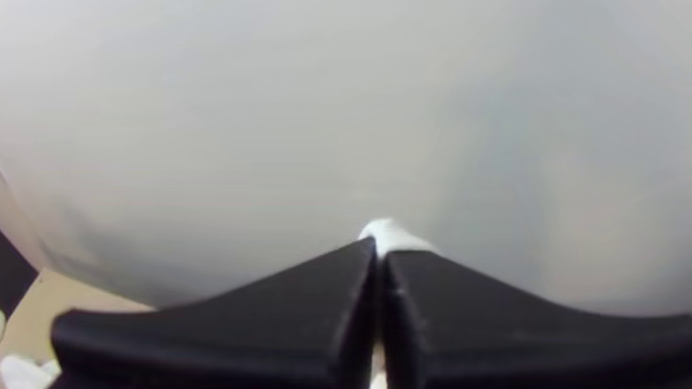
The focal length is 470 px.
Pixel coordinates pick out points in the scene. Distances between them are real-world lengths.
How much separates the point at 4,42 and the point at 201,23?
15.83 inches

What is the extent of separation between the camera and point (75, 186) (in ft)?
2.35

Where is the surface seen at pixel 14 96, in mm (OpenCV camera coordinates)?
(-540, -134, 607)

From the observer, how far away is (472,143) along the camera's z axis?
1.224 feet

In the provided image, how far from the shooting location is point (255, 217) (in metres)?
0.56

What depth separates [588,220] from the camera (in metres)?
0.39

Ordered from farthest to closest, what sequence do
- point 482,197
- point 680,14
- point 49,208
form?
point 49,208
point 482,197
point 680,14

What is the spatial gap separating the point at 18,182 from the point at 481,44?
3.280 ft

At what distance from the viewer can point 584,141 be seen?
332 millimetres

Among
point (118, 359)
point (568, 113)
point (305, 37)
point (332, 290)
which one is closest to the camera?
point (118, 359)

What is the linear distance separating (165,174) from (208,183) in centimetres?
7.0

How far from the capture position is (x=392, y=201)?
0.46 metres

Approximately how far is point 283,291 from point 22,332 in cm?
78.8

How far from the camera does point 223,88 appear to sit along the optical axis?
425 mm

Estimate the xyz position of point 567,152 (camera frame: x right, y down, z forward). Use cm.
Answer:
(17.6, -3.0, 34.5)

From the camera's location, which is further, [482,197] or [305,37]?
[482,197]

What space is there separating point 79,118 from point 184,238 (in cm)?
23.2

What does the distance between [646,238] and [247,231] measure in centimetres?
45.8

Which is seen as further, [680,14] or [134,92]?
[134,92]

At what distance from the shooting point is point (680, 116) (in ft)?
0.93

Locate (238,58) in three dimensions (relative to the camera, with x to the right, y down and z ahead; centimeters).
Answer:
(-9.6, -11.7, 39.2)

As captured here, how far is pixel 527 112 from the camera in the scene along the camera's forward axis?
33.3 centimetres
